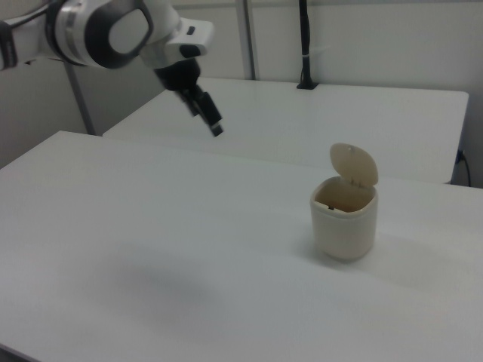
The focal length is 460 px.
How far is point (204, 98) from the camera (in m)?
0.78
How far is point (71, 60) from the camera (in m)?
0.69
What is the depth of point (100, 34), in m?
0.62
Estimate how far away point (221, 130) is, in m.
0.85
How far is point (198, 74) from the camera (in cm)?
79.5
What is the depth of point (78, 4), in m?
0.65
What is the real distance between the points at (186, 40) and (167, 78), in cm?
8.3
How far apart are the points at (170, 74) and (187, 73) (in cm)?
2.8
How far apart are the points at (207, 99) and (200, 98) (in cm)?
1.4
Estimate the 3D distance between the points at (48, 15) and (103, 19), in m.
0.11
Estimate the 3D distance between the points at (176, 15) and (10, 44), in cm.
24.8
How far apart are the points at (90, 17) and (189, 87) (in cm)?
21.7
